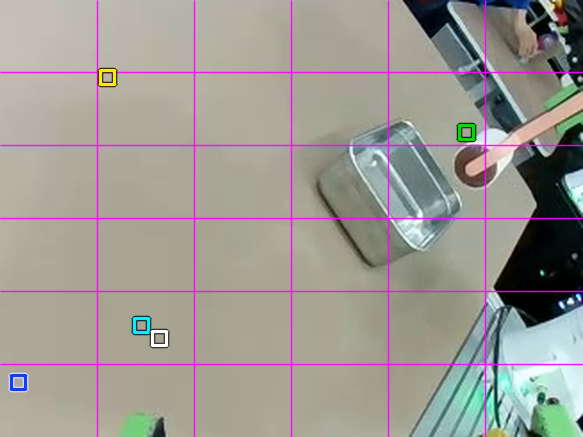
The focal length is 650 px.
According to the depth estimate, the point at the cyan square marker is 40.0 centimeters from the camera.
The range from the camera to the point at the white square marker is 40.6 centimeters.
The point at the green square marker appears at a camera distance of 104.8 centimeters.
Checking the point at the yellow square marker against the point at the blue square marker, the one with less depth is the point at the blue square marker.
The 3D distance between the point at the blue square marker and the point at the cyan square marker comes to 9.7 centimeters.
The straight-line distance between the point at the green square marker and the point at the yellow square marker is 70.8 centimeters.
